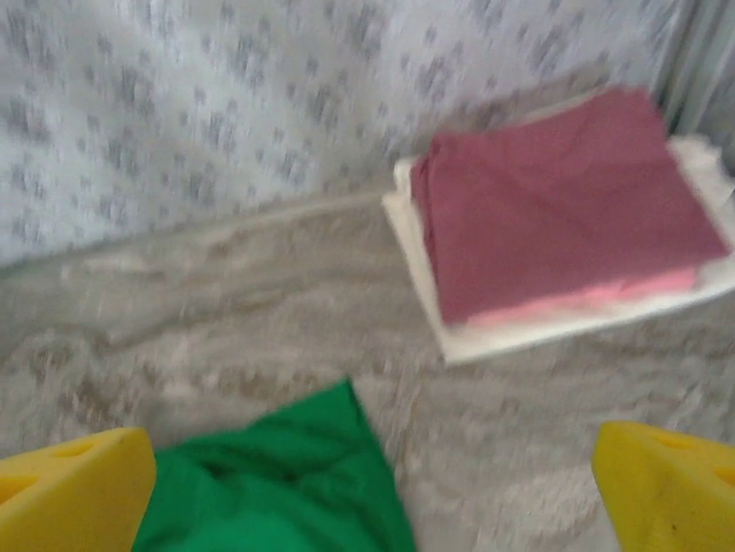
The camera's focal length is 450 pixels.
Prompt: What depth would a depth sensor at the camera report for the spot at column 338, row 360? Tell me briefly.
Response: Roughly 0.403 m from the viewpoint.

Prompt: How far apart, point to point, are the spot at column 509, row 419 and the spot at column 338, row 360? Tell me briefly.
Response: approx 0.152 m

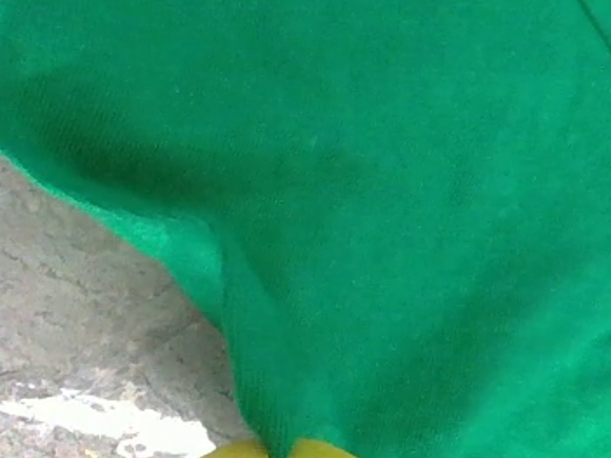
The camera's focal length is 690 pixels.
Prompt: What depth would a depth sensor at the camera report for the spot at column 512, row 363? Tell me briefly.
Response: Roughly 0.147 m from the viewpoint.

Prompt: How far apart, point to point, are the spot at column 364, row 6 and the spot at column 512, row 363? Tell me briefly.
Response: approx 0.080 m

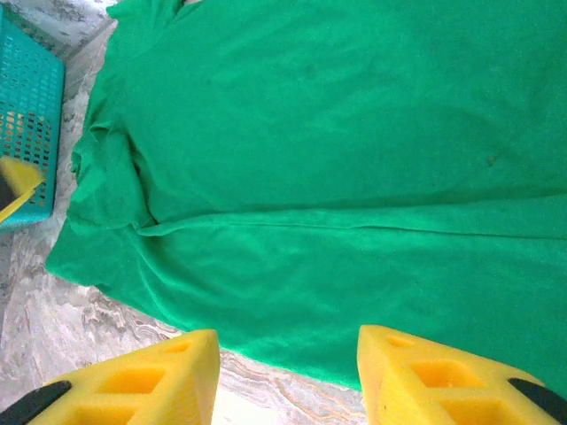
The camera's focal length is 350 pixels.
Prompt: What depth would a depth sensor at the camera report for the spot at column 459, row 100? Tell me briefly.
Response: Roughly 0.206 m from the viewpoint.

Prompt: How far apart, point to point, are the spot at column 198, row 387 and the spot at column 488, row 391? Tell me briefly.
Response: approx 0.057 m

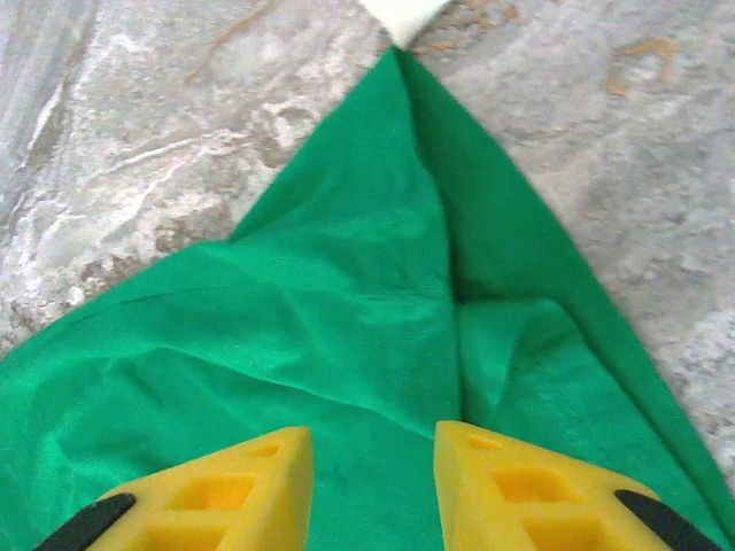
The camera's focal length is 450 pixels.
Prompt: What depth would a depth sensor at the camera report for the spot at column 400, row 41? Tell me briefly.
Response: Roughly 0.126 m from the viewpoint.

Prompt: How far apart, point to point, are the spot at column 536, row 467 and the spot at column 222, row 216? Tell me briefly.
Response: approx 0.144 m

